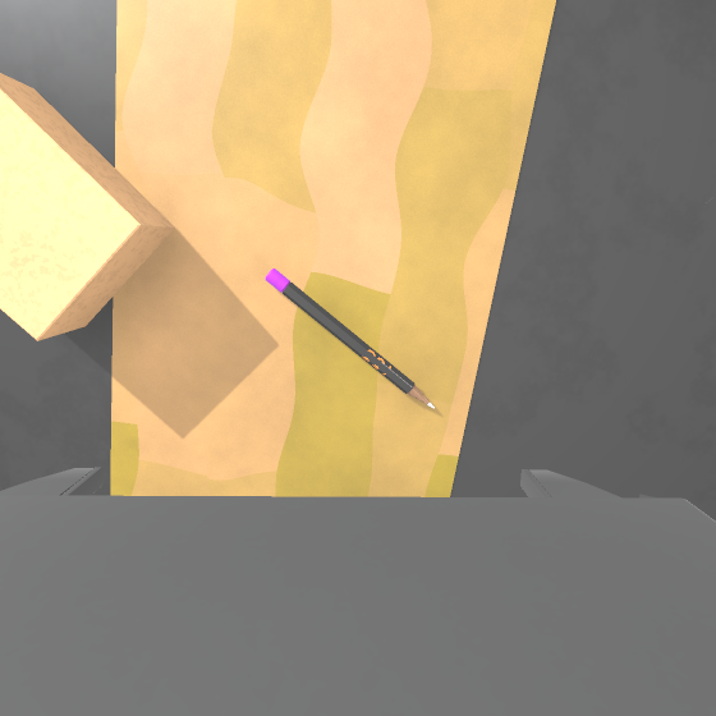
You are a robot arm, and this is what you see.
### which is nearer, the box at [63, 219] or the pencil at [344, 335]
(a) the box (b) the pencil
a

### How far off is pixel [711, 54] from whoever took this picture?
(a) 438 mm (b) 738 mm (c) 260 mm
c

### If I'm looking through this camera, how far away is pixel [168, 290]?
(a) 169 mm (b) 292 mm
b

### Tell me how far into the scene pixel [184, 164] sits, measured from the camera.
(a) 274 mm (b) 129 mm (c) 583 mm (d) 61 mm
a

